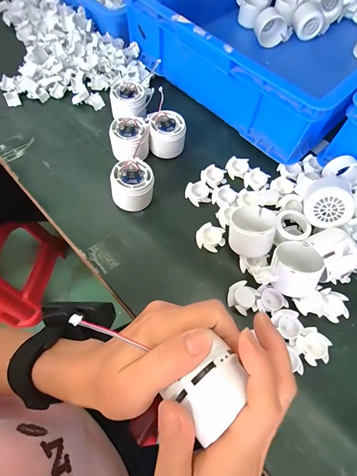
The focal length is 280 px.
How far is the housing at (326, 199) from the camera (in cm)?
37.8
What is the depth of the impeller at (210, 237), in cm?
39.4
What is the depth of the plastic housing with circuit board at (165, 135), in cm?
45.2
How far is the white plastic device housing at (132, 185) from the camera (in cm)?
40.0
